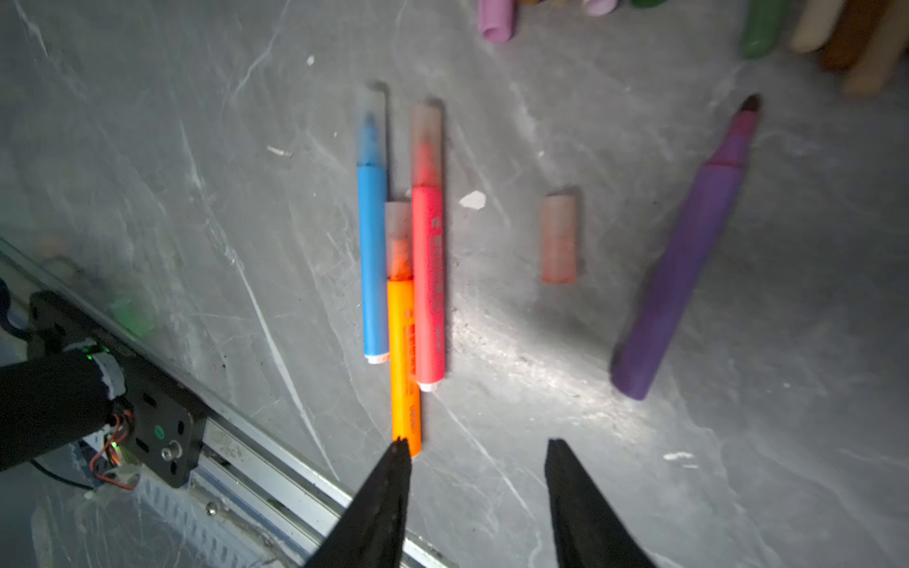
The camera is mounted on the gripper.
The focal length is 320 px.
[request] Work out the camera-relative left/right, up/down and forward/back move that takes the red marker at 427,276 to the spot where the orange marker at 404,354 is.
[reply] 14 mm to the left, then 39 mm down, then 10 mm forward
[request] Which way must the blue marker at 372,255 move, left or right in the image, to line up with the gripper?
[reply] right
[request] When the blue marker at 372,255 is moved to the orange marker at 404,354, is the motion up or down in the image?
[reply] down
